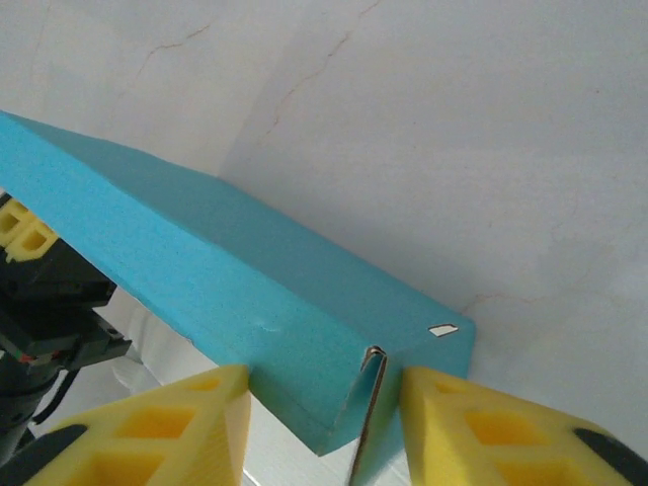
Which is closer: the spot at <271, 20>, the spot at <157, 105>? Answer in JSON.
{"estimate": "spot at <271, 20>"}

What's the depth of the spot at <401, 256> in this frame? I need it in metres. Answer in JSON.
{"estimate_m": 0.209}

What distance is the spot at <434, 136> from the camera at? I need it in metres. Answer in JSON.
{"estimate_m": 0.203}

Determine whether the spot at <35, 354> is located at a distance greater than 0.4 m from the camera. Answer in JSON.
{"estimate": false}

The spot at <435, 426> — depth? I need it in metres. Answer in JSON.
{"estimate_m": 0.068}

Guess how far the spot at <114, 104> is from the lens. I need it in metres. Answer in JSON.
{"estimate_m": 0.357}

